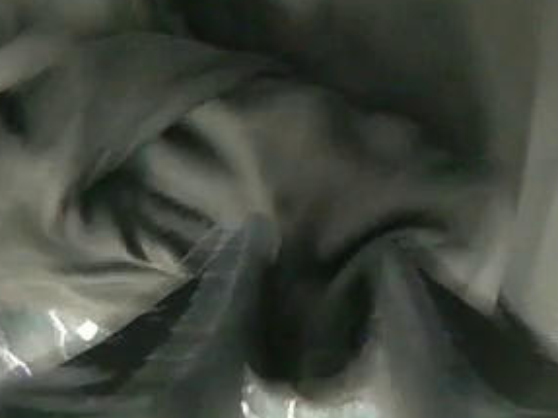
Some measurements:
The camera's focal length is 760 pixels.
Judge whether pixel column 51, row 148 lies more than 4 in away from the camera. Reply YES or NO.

YES.

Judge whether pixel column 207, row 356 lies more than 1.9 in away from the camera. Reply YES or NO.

YES.

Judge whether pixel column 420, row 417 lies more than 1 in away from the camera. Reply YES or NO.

YES.

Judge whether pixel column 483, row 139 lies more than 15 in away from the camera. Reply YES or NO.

NO.

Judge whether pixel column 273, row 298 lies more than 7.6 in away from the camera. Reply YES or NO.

NO.

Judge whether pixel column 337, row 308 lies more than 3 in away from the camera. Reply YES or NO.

YES.

